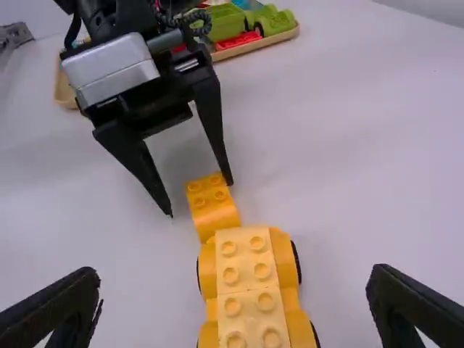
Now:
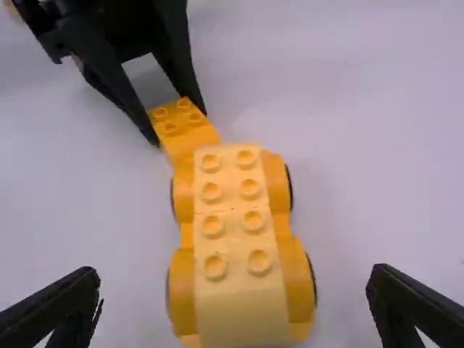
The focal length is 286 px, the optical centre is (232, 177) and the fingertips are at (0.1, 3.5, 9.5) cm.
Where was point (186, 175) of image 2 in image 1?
[210, 254]
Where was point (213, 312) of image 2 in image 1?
out of view
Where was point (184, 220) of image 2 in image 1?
[209, 296]
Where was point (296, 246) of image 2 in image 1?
[304, 320]
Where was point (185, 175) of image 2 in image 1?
[209, 254]
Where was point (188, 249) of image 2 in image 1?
[213, 323]
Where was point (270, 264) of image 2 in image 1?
[280, 341]
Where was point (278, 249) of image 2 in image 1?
[287, 326]
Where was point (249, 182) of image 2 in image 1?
[260, 266]
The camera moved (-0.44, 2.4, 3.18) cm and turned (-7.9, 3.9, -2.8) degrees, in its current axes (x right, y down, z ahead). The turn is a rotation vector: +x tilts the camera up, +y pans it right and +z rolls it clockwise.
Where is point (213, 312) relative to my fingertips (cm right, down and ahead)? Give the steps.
Same point in image 1: out of view, so can't triangulate
Depth: about 9.8 cm
Right of the camera = (x - centre x) * depth / focal length = (213 - 232) * 9.8 / 286 = -0.7 cm
Down from the camera = (y - centre y) * depth / focal length = (312 - 177) * 9.8 / 286 = 4.6 cm
From the fingertips = (right, down, depth) - fingertips = (-0.7, 4.6, 9.8) - (0.1, 3.5, 9.5) = (-0.8, 1.1, 0.3) cm
Is that point where the fingertips would close? maybe
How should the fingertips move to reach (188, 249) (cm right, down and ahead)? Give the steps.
Same point in image 1: (213, 323)
Lens distortion: small, but the point shifts too little to triangulate reliably
Depth: about 11.6 cm
Right of the camera = (x - centre x) * depth / focal length = (188 - 232) * 11.6 / 286 = -1.8 cm
Down from the camera = (y - centre y) * depth / focal length = (249 - 177) * 11.6 / 286 = 2.9 cm
From the fingertips = (right, down, depth) - fingertips = (-1.8, 2.9, 11.6) - (0.1, 3.5, 9.5) = (-1.9, -0.6, 2.1) cm
Is that point where the fingertips would close? no
